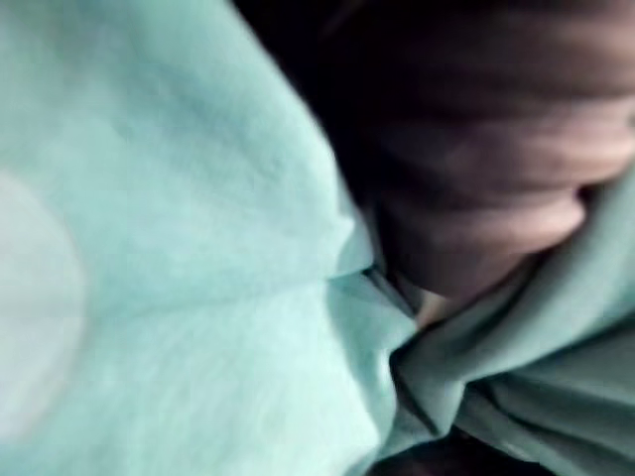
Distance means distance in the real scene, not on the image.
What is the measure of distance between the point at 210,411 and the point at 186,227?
0.100ft

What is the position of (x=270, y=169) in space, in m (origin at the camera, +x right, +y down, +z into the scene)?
(-0.011, -0.016, 0.061)

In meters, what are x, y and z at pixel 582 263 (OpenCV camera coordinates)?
(0.056, 0.003, 0.066)

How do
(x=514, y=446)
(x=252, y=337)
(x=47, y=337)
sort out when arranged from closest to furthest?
1. (x=47, y=337)
2. (x=252, y=337)
3. (x=514, y=446)

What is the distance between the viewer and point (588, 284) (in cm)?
6.7

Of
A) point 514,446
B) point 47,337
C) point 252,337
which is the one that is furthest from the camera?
point 514,446

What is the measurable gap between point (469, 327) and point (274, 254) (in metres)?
0.053

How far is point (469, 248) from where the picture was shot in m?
0.069

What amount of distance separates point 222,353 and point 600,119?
0.074m

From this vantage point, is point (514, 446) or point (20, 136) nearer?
point (20, 136)

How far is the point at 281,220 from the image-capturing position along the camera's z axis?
0.063 meters

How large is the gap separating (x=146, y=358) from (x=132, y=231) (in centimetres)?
2.2

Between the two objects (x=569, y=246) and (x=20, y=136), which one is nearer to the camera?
(x=20, y=136)

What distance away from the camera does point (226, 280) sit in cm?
6.0

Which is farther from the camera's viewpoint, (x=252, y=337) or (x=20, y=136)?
(x=252, y=337)

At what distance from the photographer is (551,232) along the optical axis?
0.068 m

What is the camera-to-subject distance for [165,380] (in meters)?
0.050

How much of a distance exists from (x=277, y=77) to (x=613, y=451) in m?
0.120

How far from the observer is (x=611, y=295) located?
0.226 ft

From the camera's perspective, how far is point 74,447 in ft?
0.127

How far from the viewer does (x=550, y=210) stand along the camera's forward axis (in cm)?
6.6

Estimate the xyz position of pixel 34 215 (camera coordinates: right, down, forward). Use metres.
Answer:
(-0.035, -0.004, 0.036)
